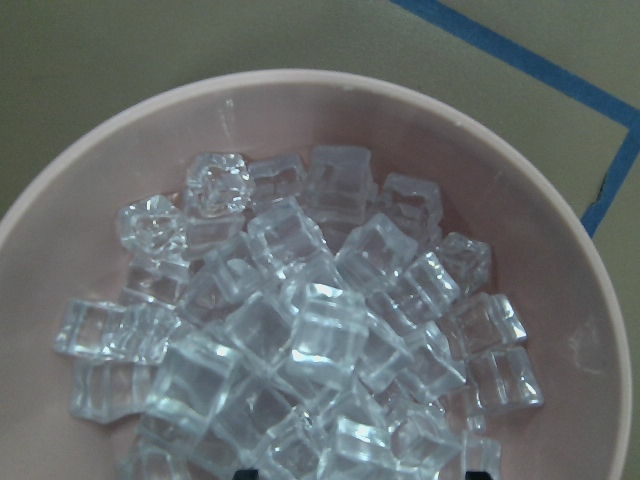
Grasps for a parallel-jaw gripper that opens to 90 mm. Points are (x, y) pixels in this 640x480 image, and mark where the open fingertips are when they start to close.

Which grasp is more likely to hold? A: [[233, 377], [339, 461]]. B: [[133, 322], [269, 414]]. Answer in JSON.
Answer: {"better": "B", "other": "finger_hits_object"}

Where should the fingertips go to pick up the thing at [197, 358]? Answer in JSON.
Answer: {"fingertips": [[146, 328], [255, 410]]}

